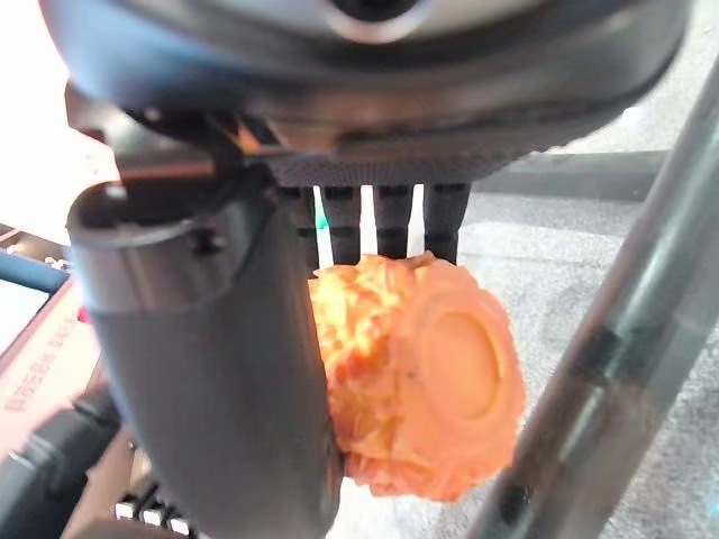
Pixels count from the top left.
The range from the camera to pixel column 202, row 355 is 4.5 centimeters.
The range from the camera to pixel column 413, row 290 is 9.4 centimeters.
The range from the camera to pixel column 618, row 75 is 4.3 centimeters.
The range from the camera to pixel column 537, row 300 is 53.3 centimeters.
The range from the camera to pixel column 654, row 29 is 3.9 centimeters.
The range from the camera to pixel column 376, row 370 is 8.5 centimeters.
